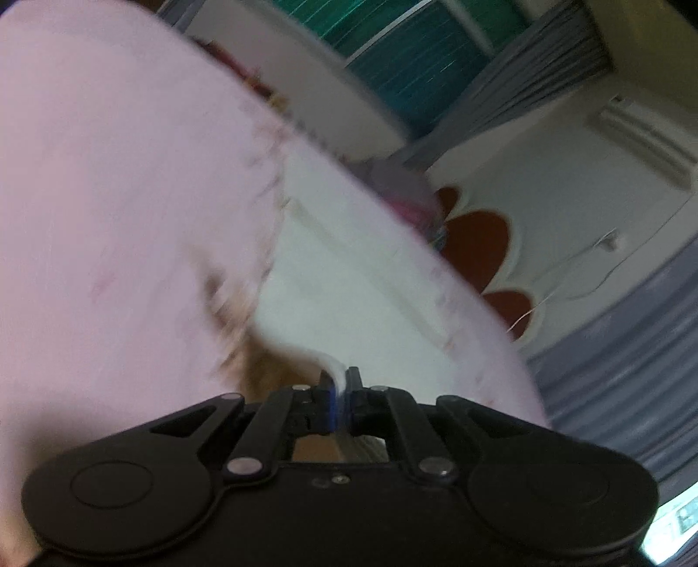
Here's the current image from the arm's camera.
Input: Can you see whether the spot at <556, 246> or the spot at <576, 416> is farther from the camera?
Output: spot at <556, 246>
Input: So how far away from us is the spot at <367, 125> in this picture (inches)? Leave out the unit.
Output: 74.3
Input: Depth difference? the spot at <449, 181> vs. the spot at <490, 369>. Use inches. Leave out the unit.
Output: 58.5
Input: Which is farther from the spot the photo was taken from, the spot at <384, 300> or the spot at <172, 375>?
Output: spot at <384, 300>
